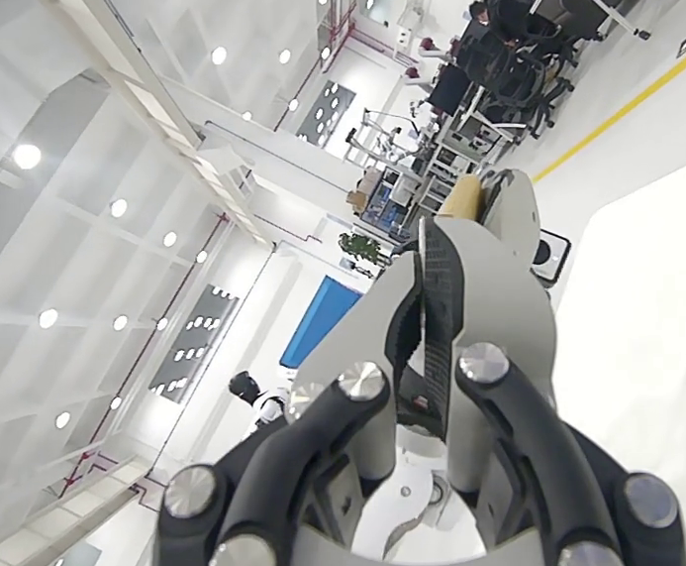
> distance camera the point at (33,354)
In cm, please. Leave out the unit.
573
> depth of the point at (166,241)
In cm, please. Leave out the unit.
723
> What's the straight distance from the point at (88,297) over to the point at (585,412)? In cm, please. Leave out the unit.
669
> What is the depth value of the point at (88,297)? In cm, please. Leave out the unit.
625
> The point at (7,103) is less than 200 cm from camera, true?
No
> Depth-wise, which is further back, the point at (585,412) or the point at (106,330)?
point at (106,330)
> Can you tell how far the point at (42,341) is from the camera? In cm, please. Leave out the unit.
580
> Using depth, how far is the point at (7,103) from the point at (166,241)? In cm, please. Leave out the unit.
340
